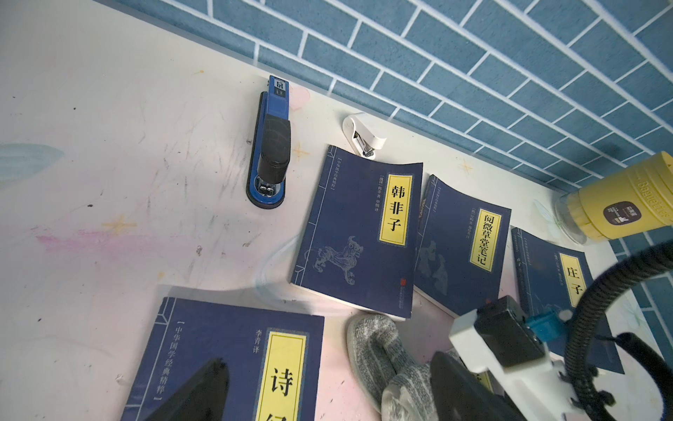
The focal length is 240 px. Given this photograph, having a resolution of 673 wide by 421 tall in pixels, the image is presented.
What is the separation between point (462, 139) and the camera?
468 mm

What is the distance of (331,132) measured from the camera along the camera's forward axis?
1.097 feet

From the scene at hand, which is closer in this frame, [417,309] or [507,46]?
[417,309]

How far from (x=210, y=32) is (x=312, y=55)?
141 mm

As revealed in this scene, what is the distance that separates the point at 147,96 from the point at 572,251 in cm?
66.8

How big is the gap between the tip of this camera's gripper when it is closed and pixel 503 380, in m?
0.132

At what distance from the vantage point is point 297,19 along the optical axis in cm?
30.9

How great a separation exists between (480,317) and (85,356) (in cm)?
27.5

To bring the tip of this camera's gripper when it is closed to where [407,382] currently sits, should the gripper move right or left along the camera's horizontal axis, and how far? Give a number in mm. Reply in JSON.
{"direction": "right", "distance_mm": 67}

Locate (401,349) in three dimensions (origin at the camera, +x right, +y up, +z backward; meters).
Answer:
(0.073, -0.116, -0.235)

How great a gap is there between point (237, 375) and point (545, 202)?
0.640 m

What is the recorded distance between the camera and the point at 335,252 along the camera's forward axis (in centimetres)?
25.8

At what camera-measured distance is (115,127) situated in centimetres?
22.9

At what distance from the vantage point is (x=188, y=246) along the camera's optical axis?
0.215 meters

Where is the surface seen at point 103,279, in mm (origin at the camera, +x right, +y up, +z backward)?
(-176, -39, -184)

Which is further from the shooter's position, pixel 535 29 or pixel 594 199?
pixel 594 199

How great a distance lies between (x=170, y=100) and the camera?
0.261 meters

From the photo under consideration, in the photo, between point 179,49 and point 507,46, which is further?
point 507,46

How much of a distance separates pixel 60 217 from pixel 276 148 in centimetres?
17.8

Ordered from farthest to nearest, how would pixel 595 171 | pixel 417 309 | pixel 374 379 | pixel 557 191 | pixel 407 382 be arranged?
pixel 557 191
pixel 595 171
pixel 417 309
pixel 374 379
pixel 407 382

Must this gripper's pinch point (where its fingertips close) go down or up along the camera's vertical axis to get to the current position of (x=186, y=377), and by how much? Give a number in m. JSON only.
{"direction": "down", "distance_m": 0.050}

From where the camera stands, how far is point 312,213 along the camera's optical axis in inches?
10.53

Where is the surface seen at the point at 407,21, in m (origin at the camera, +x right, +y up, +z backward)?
(0.101, 0.246, -0.305)

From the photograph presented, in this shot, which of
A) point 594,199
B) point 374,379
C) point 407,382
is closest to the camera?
point 407,382

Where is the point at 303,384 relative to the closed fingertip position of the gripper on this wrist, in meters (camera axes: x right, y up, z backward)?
(-0.019, -0.058, -0.076)

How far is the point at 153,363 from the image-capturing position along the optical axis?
6.47 inches

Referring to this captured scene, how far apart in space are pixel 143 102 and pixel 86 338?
0.213m
